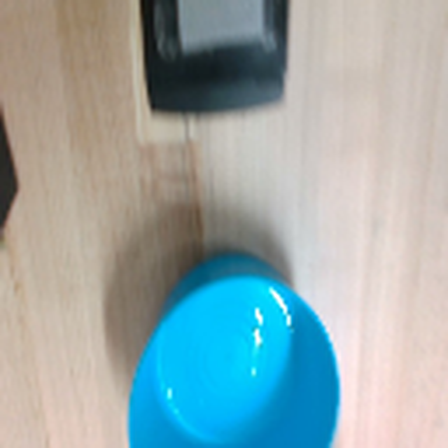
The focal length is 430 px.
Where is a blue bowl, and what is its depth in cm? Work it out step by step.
Location: (236, 358)
Edges: (145, 351), (334, 351)
Span in pixels = 334 − 145 = 189 px
Physical span ≈ 10.8 cm
Depth = focal length × physical span ÷ span in pixels = 430 × 10.8 ÷ 189 = 24.6 cm
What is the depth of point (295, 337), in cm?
26.6
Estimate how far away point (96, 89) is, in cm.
22.2
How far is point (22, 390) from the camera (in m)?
0.262
